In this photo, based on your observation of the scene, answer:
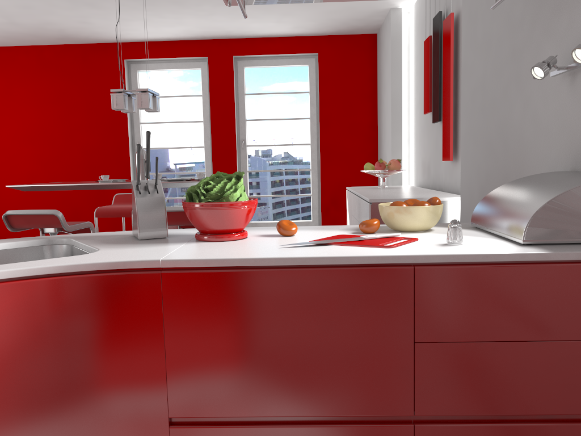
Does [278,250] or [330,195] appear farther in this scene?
[330,195]

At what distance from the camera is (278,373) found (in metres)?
1.22

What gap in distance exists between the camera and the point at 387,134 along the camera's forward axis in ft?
17.3

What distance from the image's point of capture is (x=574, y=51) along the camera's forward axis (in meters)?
1.31

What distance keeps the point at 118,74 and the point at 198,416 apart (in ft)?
18.2

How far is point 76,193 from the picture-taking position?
6.16m

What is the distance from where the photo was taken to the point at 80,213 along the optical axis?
20.3ft

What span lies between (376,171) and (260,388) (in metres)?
3.29

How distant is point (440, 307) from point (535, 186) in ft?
1.67

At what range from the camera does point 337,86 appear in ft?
19.4

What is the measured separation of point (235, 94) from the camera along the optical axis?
6074 mm

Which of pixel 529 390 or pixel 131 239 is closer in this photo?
pixel 529 390

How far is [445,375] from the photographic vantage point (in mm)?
1205

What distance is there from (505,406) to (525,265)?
346 mm

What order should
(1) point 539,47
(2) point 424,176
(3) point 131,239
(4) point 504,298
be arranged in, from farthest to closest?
(2) point 424,176 > (1) point 539,47 > (3) point 131,239 > (4) point 504,298

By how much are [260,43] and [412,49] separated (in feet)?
6.12

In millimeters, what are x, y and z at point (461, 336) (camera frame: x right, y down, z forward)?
(406, 282, 1194)

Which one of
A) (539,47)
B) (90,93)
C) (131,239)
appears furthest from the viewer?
(90,93)

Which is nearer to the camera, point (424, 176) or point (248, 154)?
point (424, 176)

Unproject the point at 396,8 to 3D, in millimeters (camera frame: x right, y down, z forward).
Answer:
(1037, -2044, 4905)

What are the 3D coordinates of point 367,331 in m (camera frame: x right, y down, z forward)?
(0.18, 0.27, 1.20)

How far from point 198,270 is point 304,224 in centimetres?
503

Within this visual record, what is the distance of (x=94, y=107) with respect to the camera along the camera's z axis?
6048 mm
